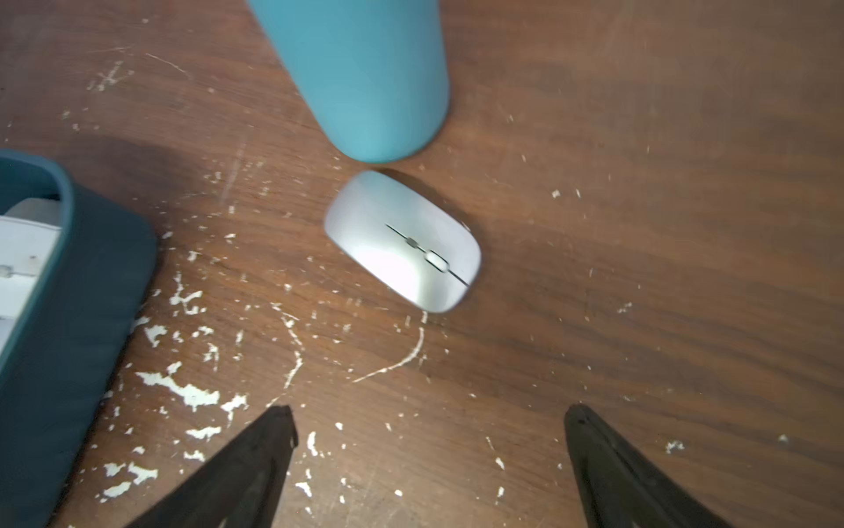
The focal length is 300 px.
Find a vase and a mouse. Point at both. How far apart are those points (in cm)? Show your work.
Vase: pixel (365, 68), depth ≈ 15.2 cm
Mouse: pixel (401, 240), depth ≈ 18.5 cm
Offset across the image ≈ 8.2 cm
Depth offset = 18.5 − 15.2 = 3.3 cm
Distance = √(offset across the image² + depth offset²) = √(8.2² + 3.3²) = 8.8 cm
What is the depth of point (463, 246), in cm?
18.2
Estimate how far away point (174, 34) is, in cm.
29.2
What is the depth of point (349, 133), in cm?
19.6
